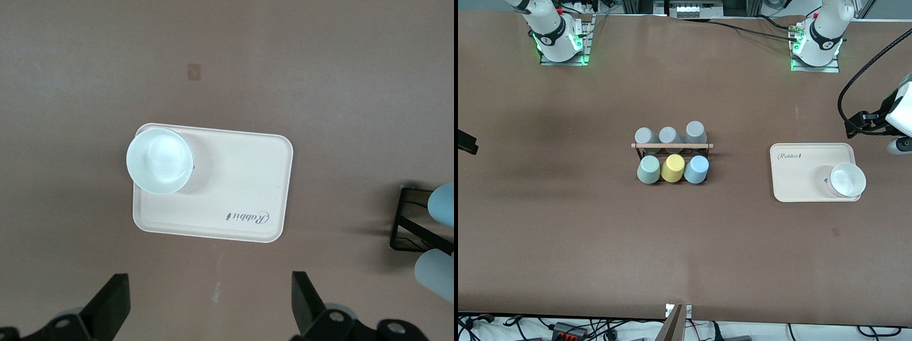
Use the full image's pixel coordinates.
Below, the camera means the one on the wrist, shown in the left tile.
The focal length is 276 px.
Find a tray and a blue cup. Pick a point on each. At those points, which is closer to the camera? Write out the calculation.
Tray: pixel (241, 178), depth ≈ 54.5 cm
Blue cup: pixel (443, 204), depth ≈ 44.3 cm
Comparison: 44.3 < 54.5
Closer: blue cup
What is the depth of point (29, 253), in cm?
58.6
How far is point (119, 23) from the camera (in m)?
0.500
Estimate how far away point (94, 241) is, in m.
0.578
